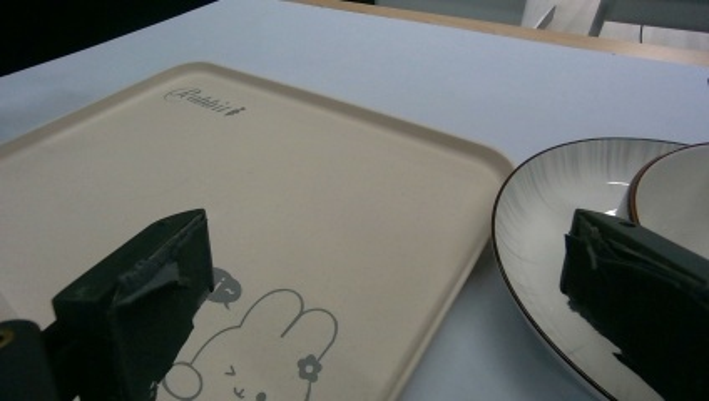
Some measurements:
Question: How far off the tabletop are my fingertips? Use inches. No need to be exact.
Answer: Approximately 4 inches

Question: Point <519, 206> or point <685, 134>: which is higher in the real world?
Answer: Point <519, 206>

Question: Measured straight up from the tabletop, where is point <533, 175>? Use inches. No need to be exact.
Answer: Approximately 1 inch

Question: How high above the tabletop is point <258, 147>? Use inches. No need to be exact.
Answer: Approximately 0 inches

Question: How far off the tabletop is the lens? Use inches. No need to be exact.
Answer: Approximately 7 inches

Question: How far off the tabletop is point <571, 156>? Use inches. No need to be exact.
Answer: Approximately 1 inch

